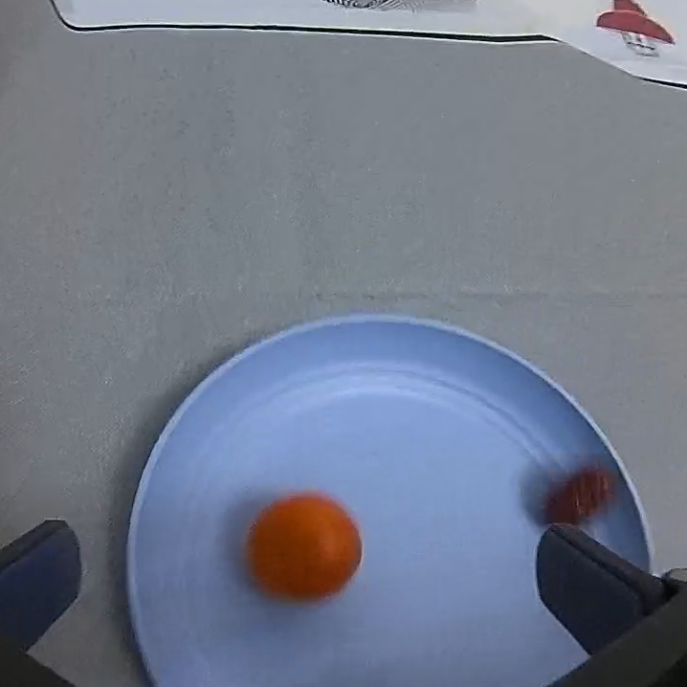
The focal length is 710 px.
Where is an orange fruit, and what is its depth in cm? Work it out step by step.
Pixel: (304, 541)
Opposite edges: (248, 547), (361, 547)
Size in the image = 361 - 248 = 113 px
True size: about 3.8 cm
Distance from the camera = focal length * true size / size in the image = 710 * 3.8 / 113 = 23.9 cm
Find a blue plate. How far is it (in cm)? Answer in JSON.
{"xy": [421, 425], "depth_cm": 28.4}
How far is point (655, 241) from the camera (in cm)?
38.4
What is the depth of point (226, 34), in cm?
40.4
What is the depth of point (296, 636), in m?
0.234
